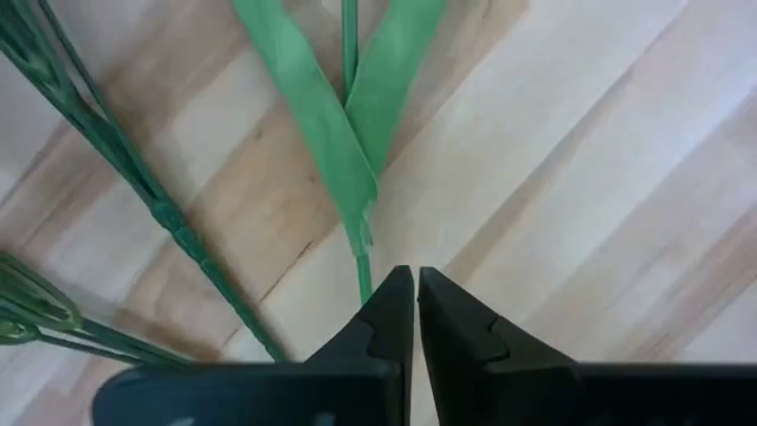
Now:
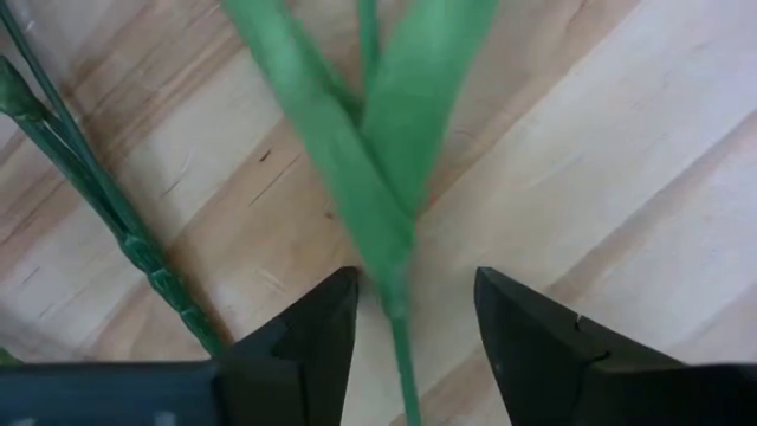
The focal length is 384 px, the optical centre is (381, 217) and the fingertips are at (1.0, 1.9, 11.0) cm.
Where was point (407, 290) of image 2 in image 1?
[374, 229]
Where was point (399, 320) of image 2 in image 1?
[363, 256]
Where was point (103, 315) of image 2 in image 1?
[134, 272]
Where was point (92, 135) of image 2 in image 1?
[125, 123]
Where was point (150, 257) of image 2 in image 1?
[174, 218]
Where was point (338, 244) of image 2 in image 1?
[320, 203]
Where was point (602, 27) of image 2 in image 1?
[504, 25]
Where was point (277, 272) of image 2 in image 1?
[273, 227]
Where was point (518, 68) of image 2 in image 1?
[448, 55]
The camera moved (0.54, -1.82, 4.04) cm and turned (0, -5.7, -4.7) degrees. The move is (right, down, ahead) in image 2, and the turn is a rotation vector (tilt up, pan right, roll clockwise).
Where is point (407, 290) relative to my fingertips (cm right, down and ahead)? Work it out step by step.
Match in image 1: (374, 229)
Lens distortion: small
With the camera's turn undone = (374, 229) rotated by (0, 5.7, 4.7) degrees = (411, 230)
Shift in y = 230 - 290 = -60 px
Pixels from centre = 230 - 217 = 13 px
Depth = (focal length * move down - pixels from centre * move ahead) / shift = (384 * (-1.82) - 13 * 4.04) / (-60) = (-698.88 - 52.52) / (-60) = -751.4 / (-60) = 12.5 cm
Right of the camera = (x - centre x) * depth / focal length = (407 - 381) * 12.5 / 384 = 0.8 cm
Down from the camera = (y - centre y) * depth / focal length = (290 - 217) * 12.5 / 384 = 2.4 cm
From the fingertips = (right, down, depth) - fingertips = (0.8, 2.4, 12.5) - (1.0, 1.9, 11.0) = (-0.2, 0.5, 1.5) cm
Is that point where the fingertips would close? maybe
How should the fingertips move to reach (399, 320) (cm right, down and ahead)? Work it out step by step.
Match in image 1: (363, 256)
Lens distortion: small
With the camera's turn undone = (363, 256) rotated by (0, 5.7, 4.7) degrees = (398, 256)
Shift in y = 256 - 320 = -64 px
Pixels from centre = 256 - 217 = 39 px
Depth = (focal length * move down - pixels from centre * move ahead) / shift = (384 * (-1.82) - 39 * 4.04) / (-64) = (-698.88 - 157.56) / (-64) = -856.44 / (-64) = 13.4 cm
Right of the camera = (x - centre x) * depth / focal length = (399 - 381) * 13.4 / 384 = 0.6 cm
Down from the camera = (y - centre y) * depth / focal length = (320 - 217) * 13.4 / 384 = 3.6 cm
From the fingertips = (right, down, depth) - fingertips = (0.6, 3.6, 13.4) - (1.0, 1.9, 11.0) = (-0.4, 1.7, 2.4) cm
Is that point where the fingertips would close? no
